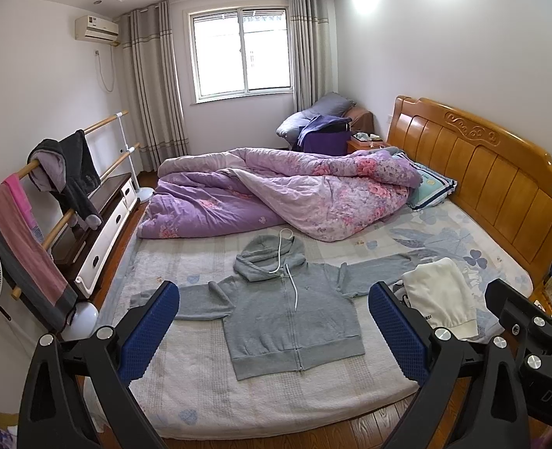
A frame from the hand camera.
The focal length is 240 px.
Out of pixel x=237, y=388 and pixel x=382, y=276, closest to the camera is pixel x=237, y=388.
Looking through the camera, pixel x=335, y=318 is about 75.5 centimeters away.
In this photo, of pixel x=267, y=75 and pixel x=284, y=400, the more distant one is pixel x=267, y=75.
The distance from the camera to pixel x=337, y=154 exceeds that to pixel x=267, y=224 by 119.8 centimeters.
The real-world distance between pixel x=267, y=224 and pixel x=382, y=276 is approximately 59.4 centimeters.
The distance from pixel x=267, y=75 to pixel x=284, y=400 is 348.8 centimeters.
